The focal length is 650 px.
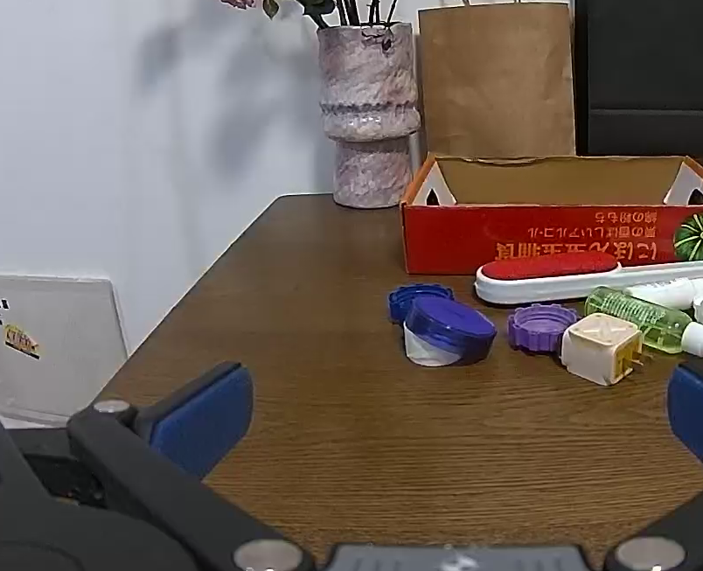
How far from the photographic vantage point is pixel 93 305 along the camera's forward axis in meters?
1.138

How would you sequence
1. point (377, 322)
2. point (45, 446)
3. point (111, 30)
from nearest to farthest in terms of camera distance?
point (45, 446) → point (377, 322) → point (111, 30)

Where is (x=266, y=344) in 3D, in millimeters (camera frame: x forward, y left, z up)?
(530, 70, -49)

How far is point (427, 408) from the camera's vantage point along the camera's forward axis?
0.425 m

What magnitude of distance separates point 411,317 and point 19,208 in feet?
3.060

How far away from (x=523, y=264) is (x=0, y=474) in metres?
0.525

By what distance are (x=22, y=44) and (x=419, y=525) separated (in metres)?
1.046

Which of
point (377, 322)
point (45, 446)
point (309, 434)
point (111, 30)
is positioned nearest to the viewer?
point (45, 446)

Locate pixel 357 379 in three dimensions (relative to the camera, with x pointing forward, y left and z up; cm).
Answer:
(46.9, -0.3, -6.7)

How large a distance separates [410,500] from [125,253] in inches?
34.61

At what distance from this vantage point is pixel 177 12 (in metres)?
0.921

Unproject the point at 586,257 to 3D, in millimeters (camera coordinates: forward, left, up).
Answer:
(567, -213, 23)

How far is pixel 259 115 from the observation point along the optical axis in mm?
962

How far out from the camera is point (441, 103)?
860mm

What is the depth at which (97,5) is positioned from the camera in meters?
0.936

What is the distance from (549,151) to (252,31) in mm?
469

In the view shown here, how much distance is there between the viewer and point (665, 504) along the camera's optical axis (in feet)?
1.002

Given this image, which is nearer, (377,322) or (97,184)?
(377,322)

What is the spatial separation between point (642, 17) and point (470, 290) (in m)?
0.440

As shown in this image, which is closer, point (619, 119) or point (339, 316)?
point (339, 316)

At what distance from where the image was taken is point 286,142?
970 millimetres

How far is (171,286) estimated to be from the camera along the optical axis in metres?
1.103

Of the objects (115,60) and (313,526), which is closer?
(313,526)
